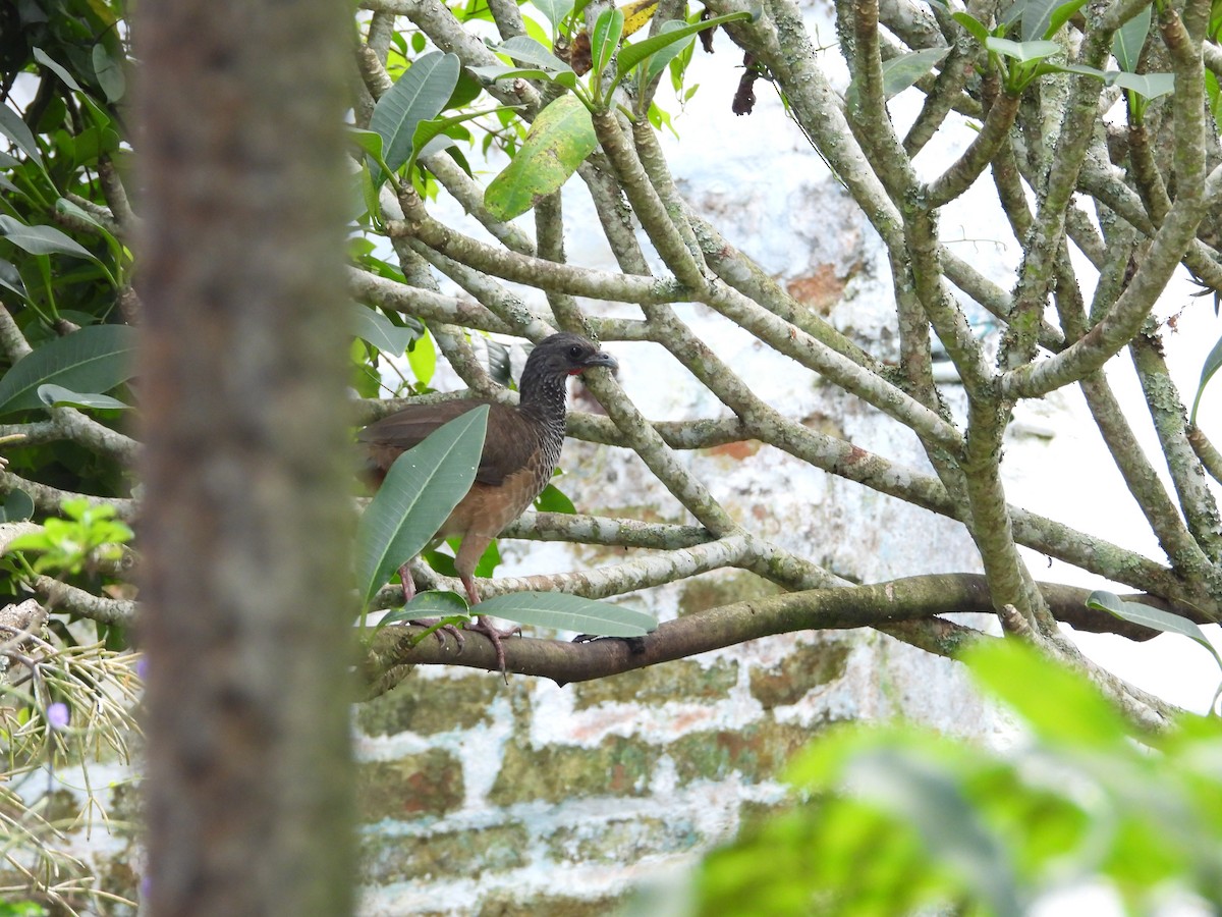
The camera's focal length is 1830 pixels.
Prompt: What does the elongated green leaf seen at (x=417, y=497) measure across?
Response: about 0.06 metres

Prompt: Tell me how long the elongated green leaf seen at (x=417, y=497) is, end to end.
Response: about 0.20 metres

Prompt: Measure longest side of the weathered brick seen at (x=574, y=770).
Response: about 0.22 metres

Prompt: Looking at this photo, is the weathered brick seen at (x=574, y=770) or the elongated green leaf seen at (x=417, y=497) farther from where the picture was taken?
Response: the weathered brick

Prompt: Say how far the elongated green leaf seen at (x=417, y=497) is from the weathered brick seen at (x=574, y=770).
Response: about 1.07 metres

